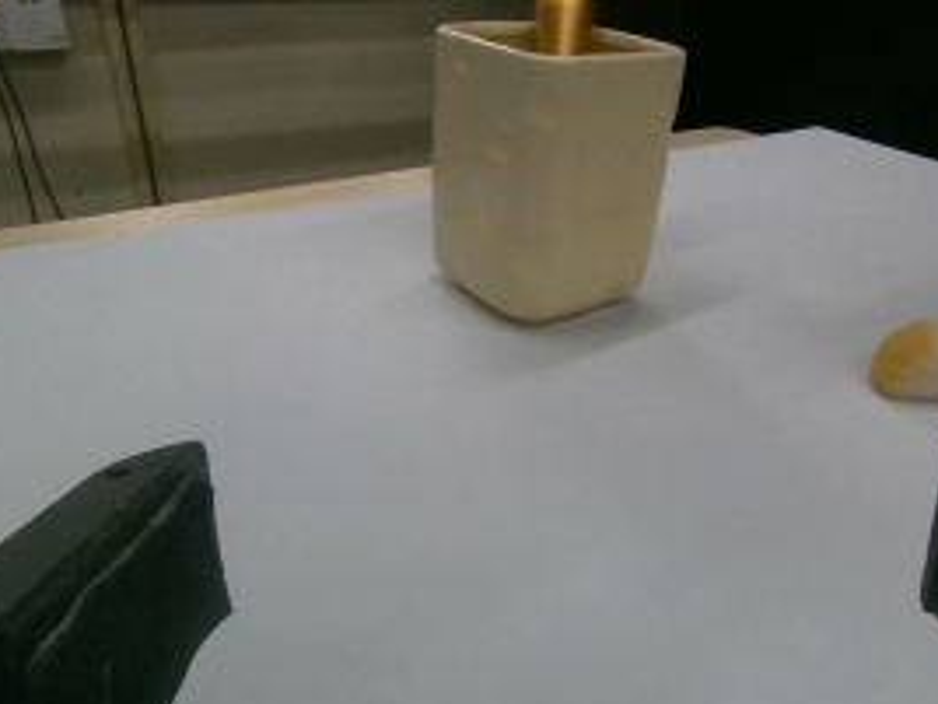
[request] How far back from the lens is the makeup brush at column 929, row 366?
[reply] 286 mm
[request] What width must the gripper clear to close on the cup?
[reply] 96 mm
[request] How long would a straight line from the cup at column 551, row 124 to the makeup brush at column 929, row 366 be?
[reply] 169 mm
